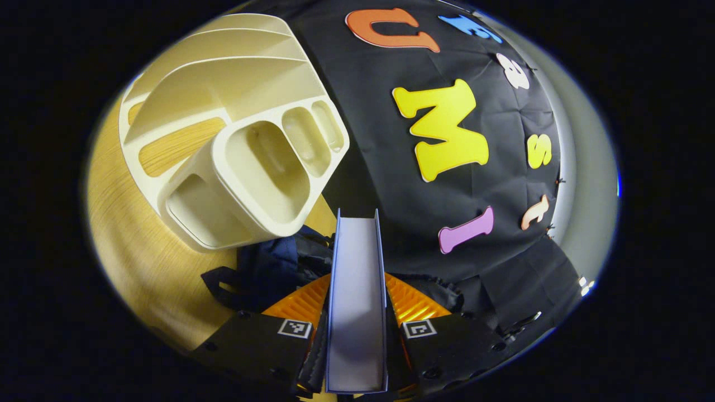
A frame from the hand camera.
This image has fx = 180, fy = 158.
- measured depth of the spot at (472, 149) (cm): 49.2
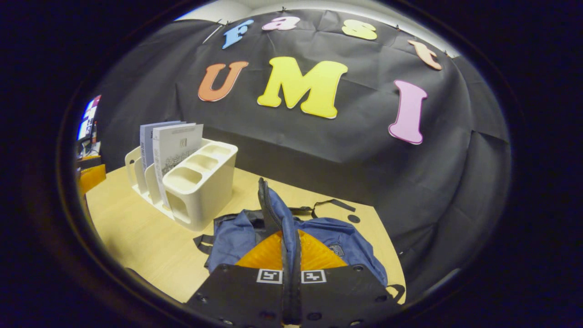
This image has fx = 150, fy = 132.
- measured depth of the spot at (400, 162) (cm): 49.0
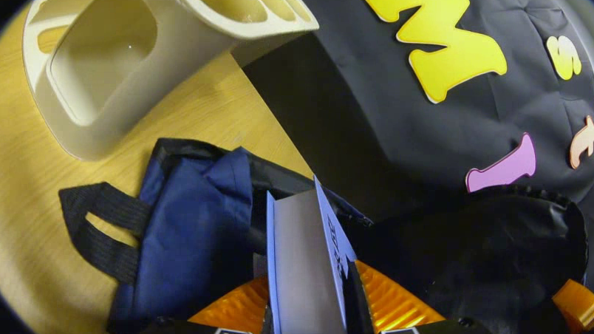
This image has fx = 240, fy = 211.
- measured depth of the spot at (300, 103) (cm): 48.8
